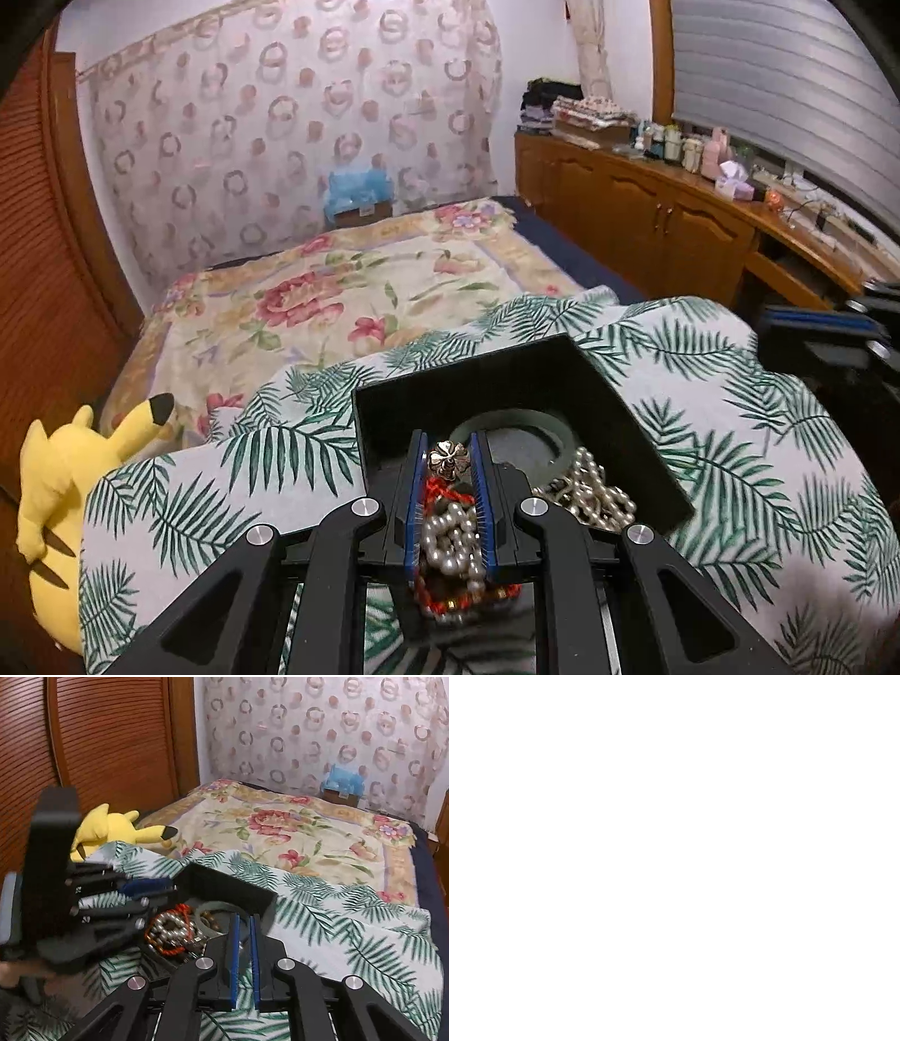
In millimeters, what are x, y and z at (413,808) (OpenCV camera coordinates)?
(1619, -462, 1323)

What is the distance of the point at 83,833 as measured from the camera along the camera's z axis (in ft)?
2.085

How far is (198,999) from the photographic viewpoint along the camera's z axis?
65 mm

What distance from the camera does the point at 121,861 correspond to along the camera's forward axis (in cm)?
41.0

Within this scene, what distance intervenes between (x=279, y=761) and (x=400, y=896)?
1639 millimetres

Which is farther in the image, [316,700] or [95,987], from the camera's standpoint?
[316,700]

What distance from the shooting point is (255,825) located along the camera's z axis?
1.054 meters

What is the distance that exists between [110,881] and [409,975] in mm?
357

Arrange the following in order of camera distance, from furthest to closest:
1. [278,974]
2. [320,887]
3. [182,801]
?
1. [182,801]
2. [320,887]
3. [278,974]

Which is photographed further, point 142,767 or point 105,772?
point 142,767

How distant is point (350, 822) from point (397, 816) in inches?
37.50

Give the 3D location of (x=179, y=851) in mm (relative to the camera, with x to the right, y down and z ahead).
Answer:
(-191, -33, 896)

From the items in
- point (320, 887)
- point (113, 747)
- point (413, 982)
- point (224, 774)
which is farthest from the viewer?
point (224, 774)

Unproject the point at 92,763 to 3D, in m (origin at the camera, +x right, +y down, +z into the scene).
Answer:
(-0.624, -0.445, 0.810)

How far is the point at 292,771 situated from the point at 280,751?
214 millimetres

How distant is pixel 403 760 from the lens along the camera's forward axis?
1.195 m

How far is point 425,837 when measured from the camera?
847mm

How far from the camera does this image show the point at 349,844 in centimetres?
87.3

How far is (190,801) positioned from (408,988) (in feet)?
4.136

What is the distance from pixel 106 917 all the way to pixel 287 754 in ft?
6.610

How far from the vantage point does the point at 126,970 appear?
0.748ft

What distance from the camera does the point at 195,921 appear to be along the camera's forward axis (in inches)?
9.74

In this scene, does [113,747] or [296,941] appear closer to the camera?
[296,941]
